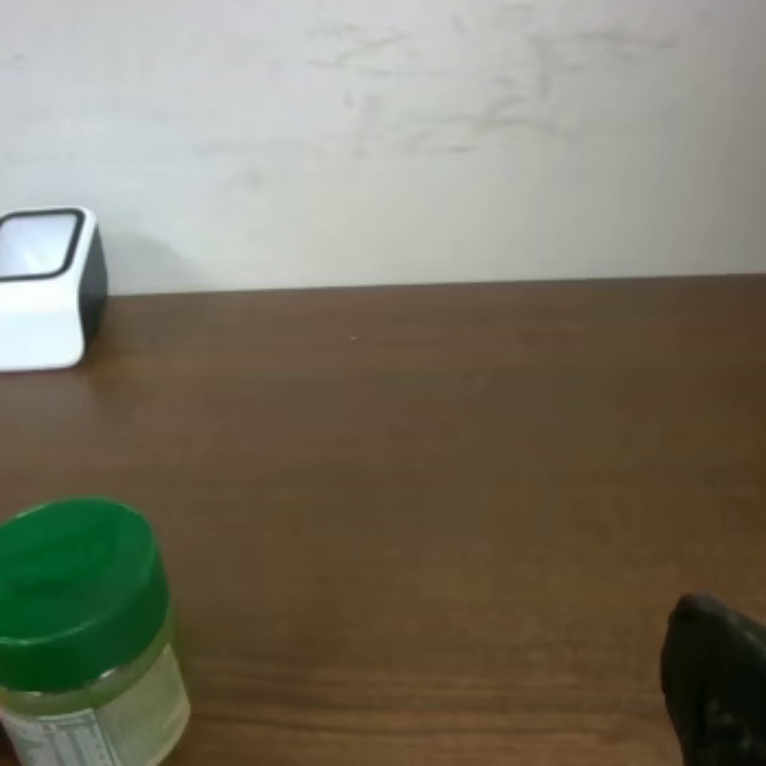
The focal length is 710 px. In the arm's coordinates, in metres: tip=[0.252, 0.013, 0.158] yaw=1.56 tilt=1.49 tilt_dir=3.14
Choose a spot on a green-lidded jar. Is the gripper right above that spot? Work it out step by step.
Green-lidded jar: at (66, 589)
Going straight down, the gripper lands: below the image
Error right in the image ≈ -0.081 m
Error up in the image ≈ 0.093 m
Image right, in the arm's axes = (cos(yaw), sin(yaw)) = (cos(1.56), sin(1.56)) = (0.011, 1.000)
Image up, in the arm's axes = (-sin(yaw), cos(yaw)) = (-1.000, 0.011)
Move = error right × image right + error up × image up = -0.081 × (0.011, 1.000) + 0.093 × (-1.000, 0.011) = (-0.094, -0.080) m
Target = tip + move = (0.252, 0.013) + (-0.094, -0.080) = (0.158, -0.067) m
Length of the move = √((-0.094)² + (-0.080)²) = 0.123 m
Lined up (within 0.02 m)? 0.123 ≥ 0.02, so no
